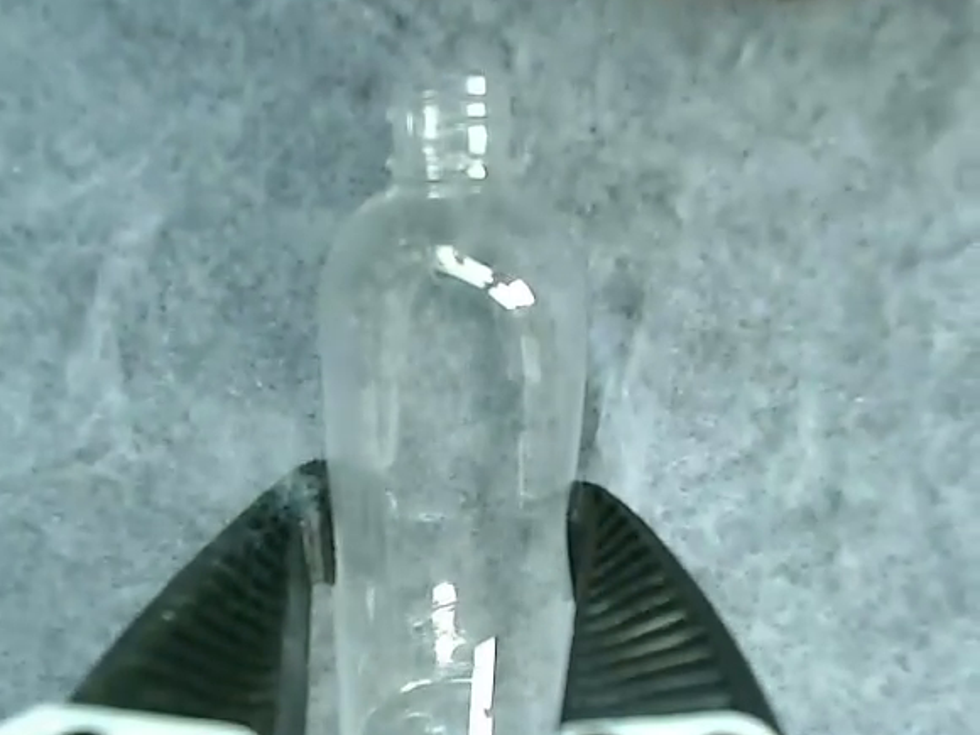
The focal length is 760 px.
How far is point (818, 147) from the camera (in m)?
0.126
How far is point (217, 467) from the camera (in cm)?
13.9
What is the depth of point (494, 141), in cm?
12.3
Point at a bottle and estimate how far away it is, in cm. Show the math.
Location: (451, 293)
Endpoints: (325, 414), (580, 414)
Size in the image = 580 - 325 = 255 px
Real size ~ 4.4 cm
Depth = focal length * real size / size in the image = 760 * 4.4 / 255 = 13.1 cm
